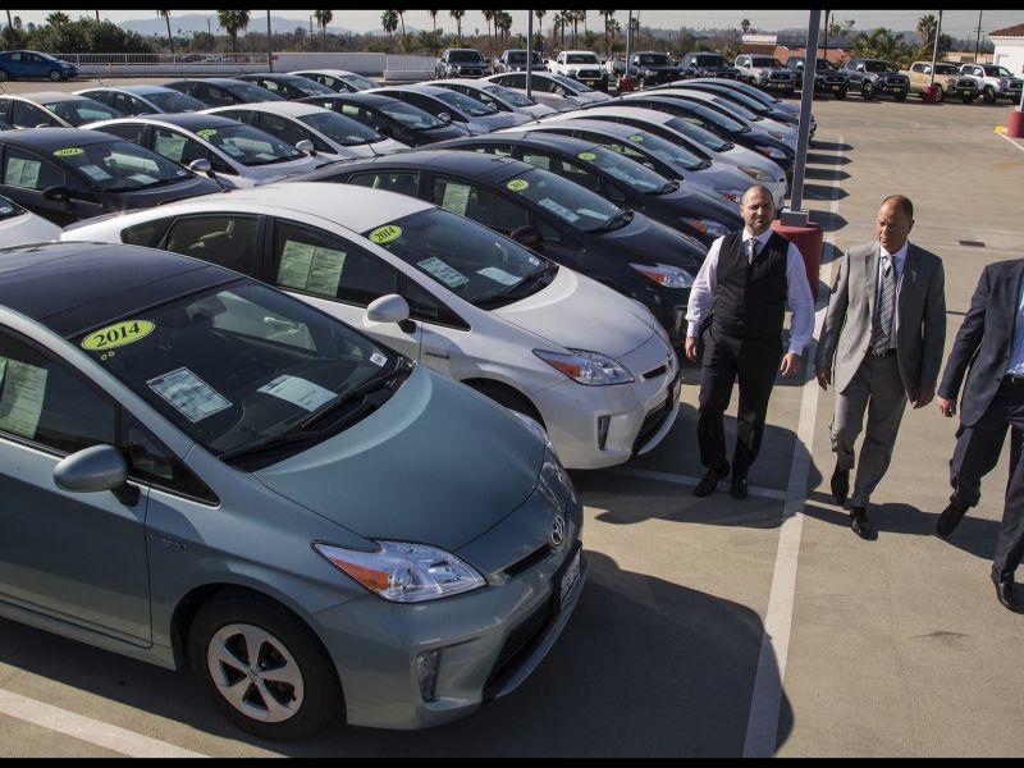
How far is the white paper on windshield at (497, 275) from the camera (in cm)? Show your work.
Edges: (475, 271), (524, 277)
True size ~ 31.2 cm
Apparent size = sqrt((524 - 475)**2 + (277 - 271)**2) = 49 px
Focal length ~ 960 px
Distance = focal length * true size / apparent size = 960 * 31.2 / 49 = 611.3 cm
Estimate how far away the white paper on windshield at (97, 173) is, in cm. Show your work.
Edges: (79, 166), (111, 178)
True size ~ 33.5 cm
Apparent size = sqrt((111 - 79)**2 + (178 - 166)**2) = 34 px
Distance = focal length * true size / apparent size = 960 * 33.5 / 34 = 945.9 cm
